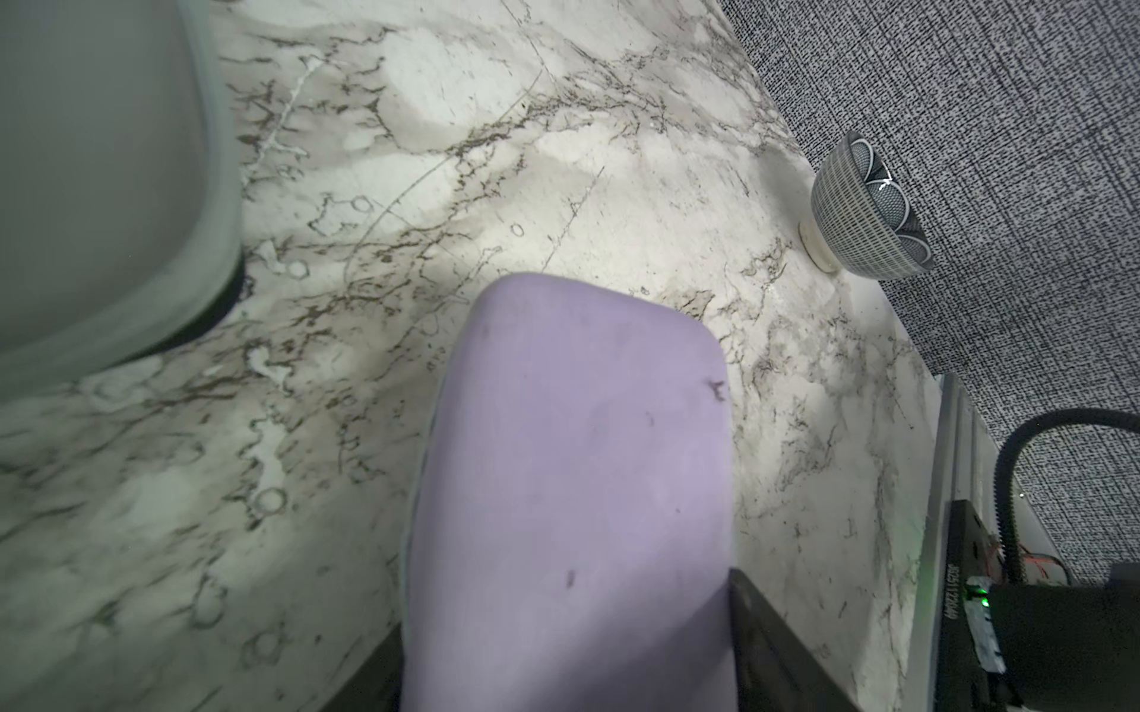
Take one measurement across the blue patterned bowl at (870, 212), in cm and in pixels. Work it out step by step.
True span ≈ 9.4 cm
Edge pixels: (821, 167), (890, 278)
Span in pixels = √((890 - 821)² + (278 - 167)²) = 131 px
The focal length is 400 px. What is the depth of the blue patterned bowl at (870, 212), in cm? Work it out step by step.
Distance = focal length × true span / span in pixels = 400 × 9.4 / 131 = 28.7 cm
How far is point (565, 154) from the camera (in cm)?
18.1
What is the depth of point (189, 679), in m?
0.07
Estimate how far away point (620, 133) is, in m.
0.21
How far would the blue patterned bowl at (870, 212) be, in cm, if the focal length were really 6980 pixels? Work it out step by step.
Distance = focal length × true span / span in pixels = 6980 × 9.4 / 131 = 500.9 cm
